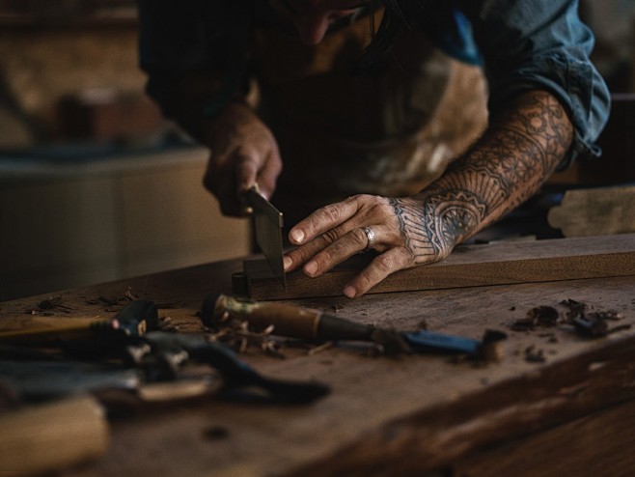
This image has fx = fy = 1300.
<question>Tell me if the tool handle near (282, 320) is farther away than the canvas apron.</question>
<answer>No</answer>
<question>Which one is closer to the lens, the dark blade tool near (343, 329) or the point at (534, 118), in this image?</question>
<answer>dark blade tool near (343, 329)</answer>
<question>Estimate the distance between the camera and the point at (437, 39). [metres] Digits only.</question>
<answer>1.64</answer>
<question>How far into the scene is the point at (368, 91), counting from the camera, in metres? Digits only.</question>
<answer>1.64</answer>
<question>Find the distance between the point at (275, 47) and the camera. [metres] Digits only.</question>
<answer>1.64</answer>
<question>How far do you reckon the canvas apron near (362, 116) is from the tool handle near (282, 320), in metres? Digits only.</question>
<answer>0.63</answer>
